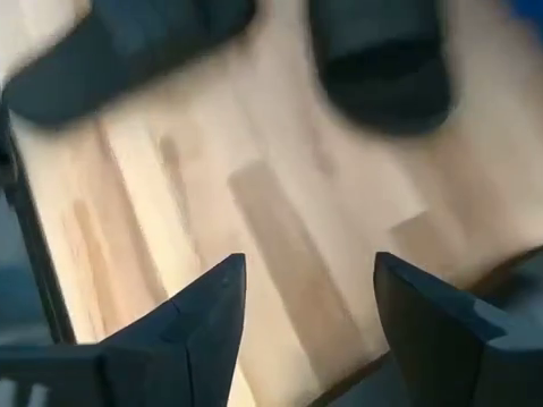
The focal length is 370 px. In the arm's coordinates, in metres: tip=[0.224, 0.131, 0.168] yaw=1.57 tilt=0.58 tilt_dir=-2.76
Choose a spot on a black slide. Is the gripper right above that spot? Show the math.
Black slide: pixel (375, 35)
Spot straight below the gripper: (350, 269)
Gap right in the picture ≈ 0.026 m
Gap up in the picture ≈ 0.162 m
Picture right, in the arm's axes = (cos(yaw), sin(yaw)) = (cos(1.57), sin(1.57)) = (0.001, 1.000)
Picture up, in the arm's axes = (-sin(yaw), cos(yaw)) = (-1.000, 0.001)
Move = gap right × picture right + gap up × picture up = 0.026 × (0.001, 1.000) + 0.162 × (-1.000, 0.001) = (-0.162, 0.026) m
Target = tip + move = (0.224, 0.131) + (-0.162, 0.026) = (0.062, 0.157) m
Distance to move = √((-0.162)² + 0.026²) = 0.164 m
Lined up (within 0.02 m)? 0.164 ≥ 0.02, so no
